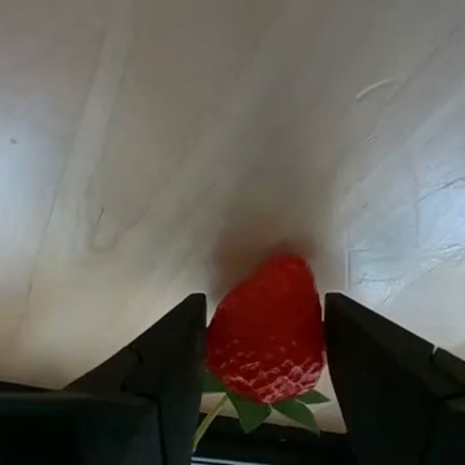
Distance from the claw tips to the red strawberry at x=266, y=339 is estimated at 12mm.
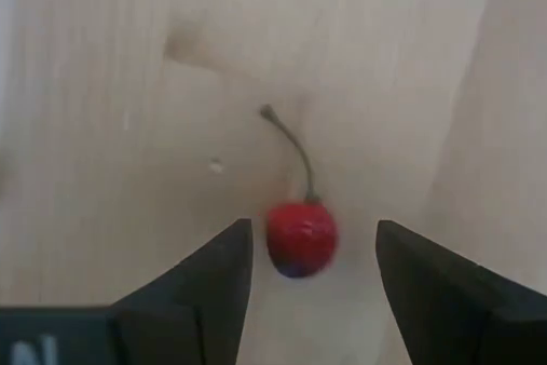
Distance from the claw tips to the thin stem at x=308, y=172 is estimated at 23mm.
